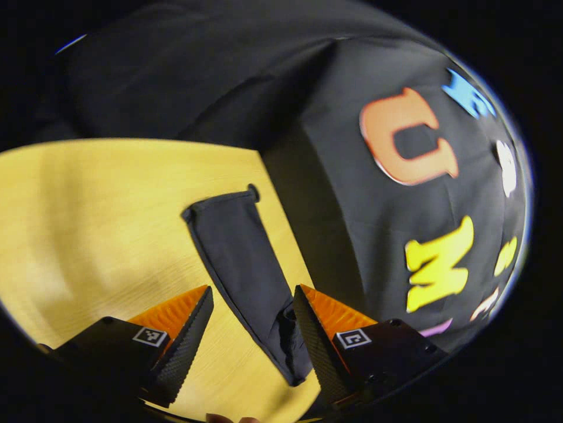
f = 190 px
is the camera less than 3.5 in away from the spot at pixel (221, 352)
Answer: No
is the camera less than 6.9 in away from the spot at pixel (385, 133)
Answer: No
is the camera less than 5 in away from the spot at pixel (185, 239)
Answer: No
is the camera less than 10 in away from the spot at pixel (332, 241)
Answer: No
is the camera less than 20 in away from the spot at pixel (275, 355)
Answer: Yes
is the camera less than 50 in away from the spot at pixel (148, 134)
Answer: Yes
